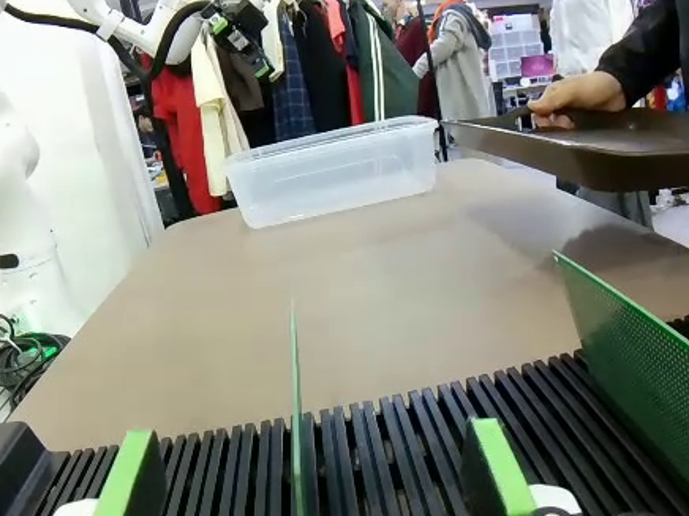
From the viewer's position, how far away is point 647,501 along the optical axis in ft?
0.581

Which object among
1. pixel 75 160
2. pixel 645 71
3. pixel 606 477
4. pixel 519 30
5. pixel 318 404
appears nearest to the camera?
pixel 606 477

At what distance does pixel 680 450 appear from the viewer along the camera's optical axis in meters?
0.179

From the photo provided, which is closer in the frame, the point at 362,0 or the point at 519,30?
the point at 362,0

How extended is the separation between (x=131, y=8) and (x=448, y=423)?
228.2 cm

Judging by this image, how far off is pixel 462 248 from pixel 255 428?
0.319 metres

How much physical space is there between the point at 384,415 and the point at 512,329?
125 millimetres

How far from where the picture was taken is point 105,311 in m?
0.588

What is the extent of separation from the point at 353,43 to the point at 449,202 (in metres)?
1.321

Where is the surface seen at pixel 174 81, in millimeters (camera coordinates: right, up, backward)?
(-637, 678, -2032)

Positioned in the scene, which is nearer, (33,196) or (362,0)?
(33,196)

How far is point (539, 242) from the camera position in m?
0.519

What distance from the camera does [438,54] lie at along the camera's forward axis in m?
3.091

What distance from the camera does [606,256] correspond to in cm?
44.9

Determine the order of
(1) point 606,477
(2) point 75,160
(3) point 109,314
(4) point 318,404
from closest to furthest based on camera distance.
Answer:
(1) point 606,477, (4) point 318,404, (3) point 109,314, (2) point 75,160

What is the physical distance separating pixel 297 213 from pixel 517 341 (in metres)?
0.526

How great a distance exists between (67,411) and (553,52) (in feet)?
8.435

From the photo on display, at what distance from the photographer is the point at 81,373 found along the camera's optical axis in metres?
0.424

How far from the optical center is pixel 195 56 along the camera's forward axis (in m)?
1.888

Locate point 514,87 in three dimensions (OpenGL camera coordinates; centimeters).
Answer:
(241.0, 239.9, -757.3)

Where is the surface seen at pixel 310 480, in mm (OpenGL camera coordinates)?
(-14, -98, -239)

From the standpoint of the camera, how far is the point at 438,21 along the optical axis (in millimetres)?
3145
